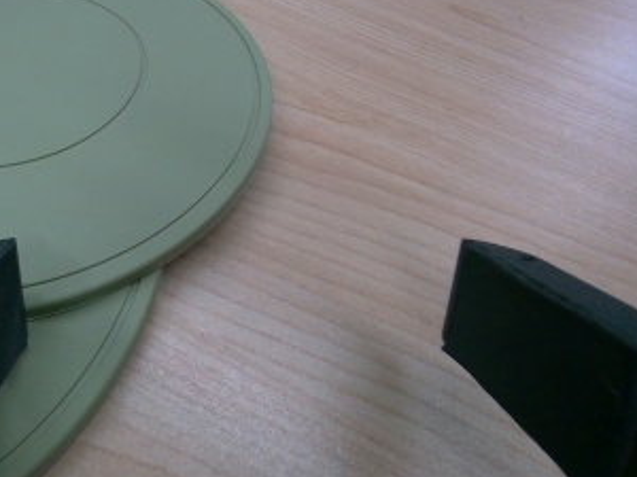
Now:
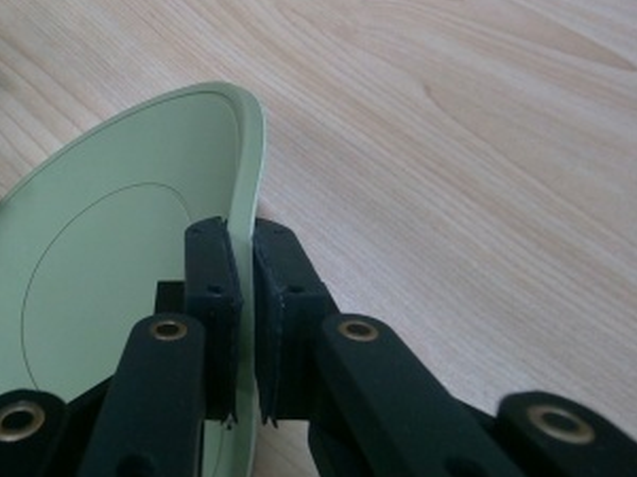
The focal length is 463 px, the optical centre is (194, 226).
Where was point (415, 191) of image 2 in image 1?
out of view
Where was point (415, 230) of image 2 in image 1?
[278, 21]
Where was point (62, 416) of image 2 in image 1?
on the gripper
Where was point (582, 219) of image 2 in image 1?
[402, 9]
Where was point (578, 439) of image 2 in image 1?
on the gripper
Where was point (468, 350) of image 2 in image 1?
[347, 94]
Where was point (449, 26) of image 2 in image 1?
out of view
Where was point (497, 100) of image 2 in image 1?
out of view
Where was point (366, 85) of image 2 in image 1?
out of view
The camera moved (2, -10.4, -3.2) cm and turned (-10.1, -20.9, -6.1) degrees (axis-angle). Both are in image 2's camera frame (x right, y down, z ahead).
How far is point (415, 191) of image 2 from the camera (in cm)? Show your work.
Same point in image 1: out of view, so can't triangulate
Estimated depth ≈ 17.7 cm
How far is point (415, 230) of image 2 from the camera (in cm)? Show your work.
Same point in image 1: (278, 21)
Lens distortion: small
Corrected for the turn = (278, 21) rotated by (10.1, 20.9, 6.1) degrees = (532, -110)
Disparity in y = -110 − 230 = -340 px
Pixels from centre = -110 − 226 = -336 px
Depth = (focal length × move down − pixels from centre × move ahead) ÷ disparity = (463 × (-10.4) − (-336) × (-3.2)) ÷ (-340) = (-4815.2 − 1075.2) ÷ (-340) = -5890.4 ÷ (-340) = 17.3 cm
